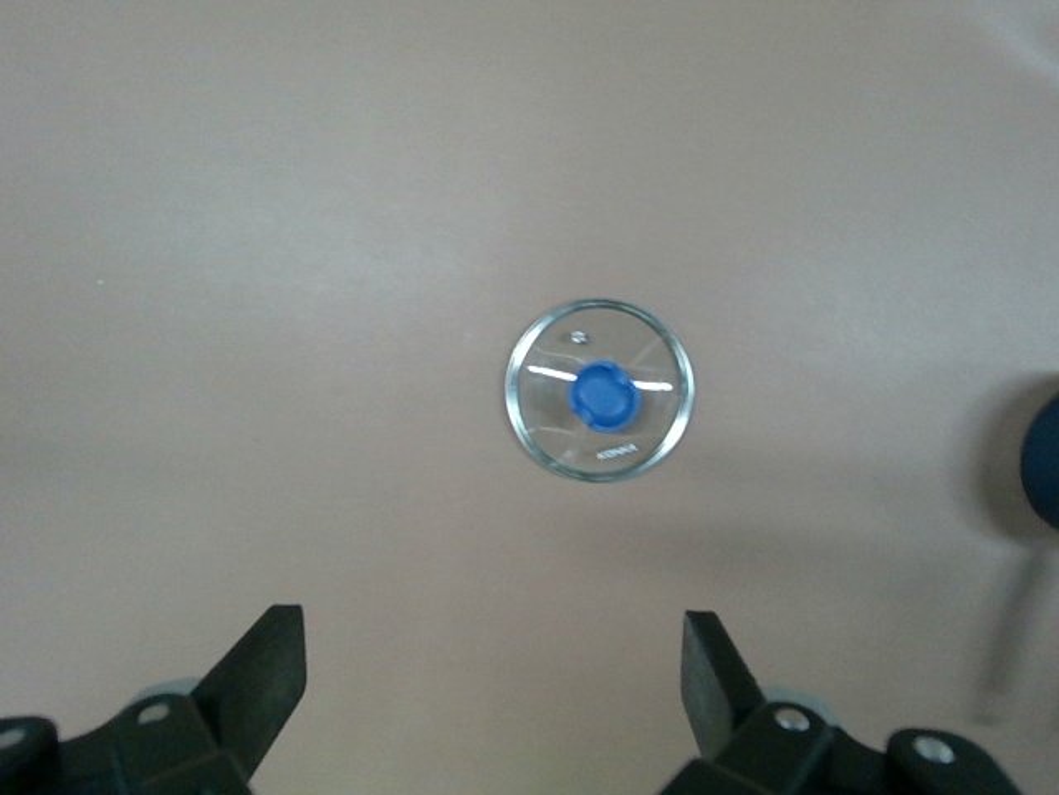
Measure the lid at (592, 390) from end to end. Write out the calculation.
True span ≈ 17.7 cm
Edges: (505, 390), (692, 390)
Span in pixels = 692 - 505 = 187 px
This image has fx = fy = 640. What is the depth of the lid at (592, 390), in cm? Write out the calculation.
Distance from the camera = focal length · true span / span in pixels = 640 · 17.7 / 187 = 60.6 cm
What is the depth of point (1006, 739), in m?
0.640
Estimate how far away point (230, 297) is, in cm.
60.1
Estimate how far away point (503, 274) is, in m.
0.598
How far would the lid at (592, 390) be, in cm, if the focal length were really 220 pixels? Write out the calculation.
Distance from the camera = focal length · true span / span in pixels = 220 · 17.7 / 187 = 20.8 cm
